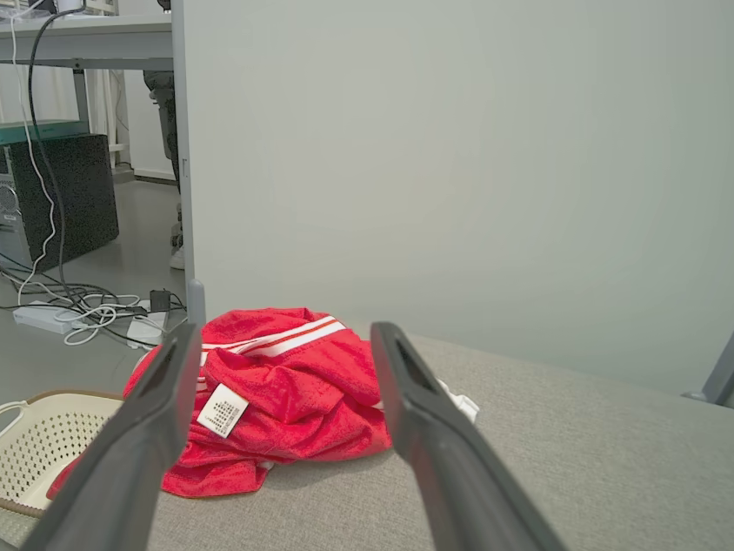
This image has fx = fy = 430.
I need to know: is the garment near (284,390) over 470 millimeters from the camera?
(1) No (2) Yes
(1) No
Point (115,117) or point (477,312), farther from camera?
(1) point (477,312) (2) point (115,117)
(2) point (115,117)
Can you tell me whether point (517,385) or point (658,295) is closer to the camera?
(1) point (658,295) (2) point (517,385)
(2) point (517,385)
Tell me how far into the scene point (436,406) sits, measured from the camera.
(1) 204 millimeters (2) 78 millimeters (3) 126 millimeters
(2) 78 millimeters
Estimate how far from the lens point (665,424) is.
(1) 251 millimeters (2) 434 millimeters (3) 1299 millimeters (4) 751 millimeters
(2) 434 millimeters
